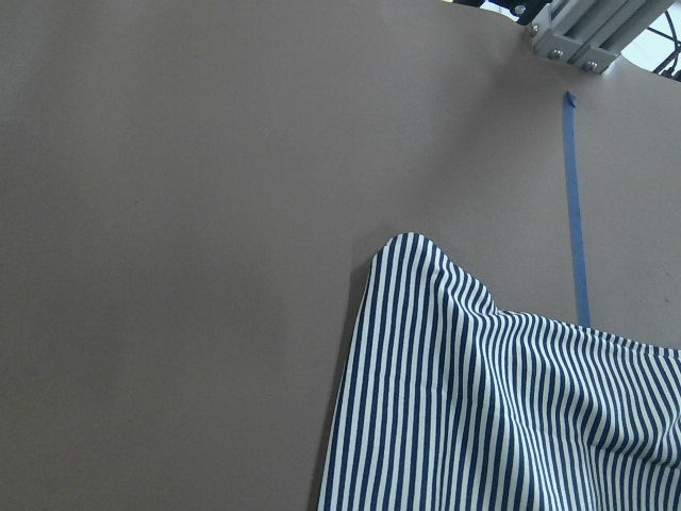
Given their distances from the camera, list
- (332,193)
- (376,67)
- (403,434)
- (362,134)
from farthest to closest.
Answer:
(376,67), (362,134), (332,193), (403,434)

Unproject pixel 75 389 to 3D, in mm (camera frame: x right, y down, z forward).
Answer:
(-126, 62, 233)

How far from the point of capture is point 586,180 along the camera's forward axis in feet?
1.203

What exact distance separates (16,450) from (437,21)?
383 mm

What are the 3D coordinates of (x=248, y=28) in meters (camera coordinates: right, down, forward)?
(-0.062, -0.154, 0.332)

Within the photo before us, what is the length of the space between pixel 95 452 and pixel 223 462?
0.192 ft

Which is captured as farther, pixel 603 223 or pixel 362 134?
pixel 603 223

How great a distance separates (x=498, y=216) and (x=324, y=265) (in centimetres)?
12.9

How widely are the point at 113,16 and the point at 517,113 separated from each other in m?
0.285

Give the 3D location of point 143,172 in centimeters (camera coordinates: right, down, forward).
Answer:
(-11.1, -4.8, 27.8)

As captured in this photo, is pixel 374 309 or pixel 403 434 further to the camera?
pixel 374 309

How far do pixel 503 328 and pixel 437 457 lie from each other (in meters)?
0.087

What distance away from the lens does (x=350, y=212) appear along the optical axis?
0.305 metres

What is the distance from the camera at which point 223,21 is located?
328mm

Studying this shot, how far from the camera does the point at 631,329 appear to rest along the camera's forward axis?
0.333 meters

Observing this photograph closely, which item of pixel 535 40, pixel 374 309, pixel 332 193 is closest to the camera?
pixel 374 309

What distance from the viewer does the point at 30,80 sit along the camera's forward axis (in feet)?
0.914

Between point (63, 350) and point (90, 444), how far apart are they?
46mm

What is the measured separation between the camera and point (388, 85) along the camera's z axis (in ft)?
1.139

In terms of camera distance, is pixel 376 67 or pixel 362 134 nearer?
pixel 362 134

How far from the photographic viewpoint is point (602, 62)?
39.6 centimetres

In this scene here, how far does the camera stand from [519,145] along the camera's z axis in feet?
1.184

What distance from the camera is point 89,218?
261 millimetres
